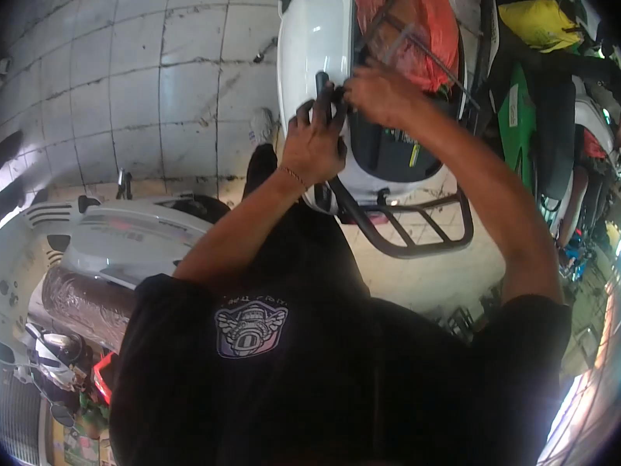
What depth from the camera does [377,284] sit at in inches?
81.08

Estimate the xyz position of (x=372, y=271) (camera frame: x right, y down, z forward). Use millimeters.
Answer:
(500, 308, 1887)

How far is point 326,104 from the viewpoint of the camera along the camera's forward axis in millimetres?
348

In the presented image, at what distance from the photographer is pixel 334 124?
36.1cm

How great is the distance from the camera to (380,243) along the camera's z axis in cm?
37.4

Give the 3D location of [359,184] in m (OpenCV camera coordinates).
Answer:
(0.111, -0.108, 0.525)

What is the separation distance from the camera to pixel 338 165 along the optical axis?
379 millimetres

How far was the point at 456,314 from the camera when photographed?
3270 mm

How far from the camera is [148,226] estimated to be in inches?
24.60

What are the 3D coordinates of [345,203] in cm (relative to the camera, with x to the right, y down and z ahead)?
(5.9, -4.8, 39.5)

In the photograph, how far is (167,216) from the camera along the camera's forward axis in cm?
68.3

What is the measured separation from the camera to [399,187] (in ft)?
1.777
